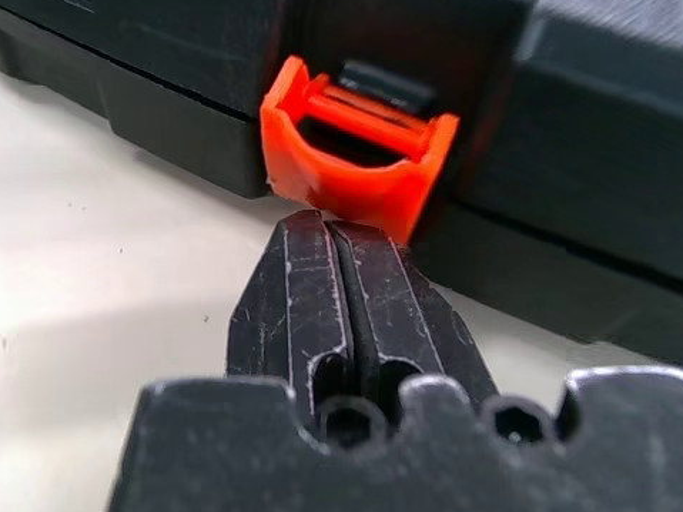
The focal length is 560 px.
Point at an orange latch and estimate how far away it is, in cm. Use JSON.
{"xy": [382, 197], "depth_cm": 9.7}
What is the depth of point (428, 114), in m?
0.10
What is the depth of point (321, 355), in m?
0.06
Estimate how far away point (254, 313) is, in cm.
6.9
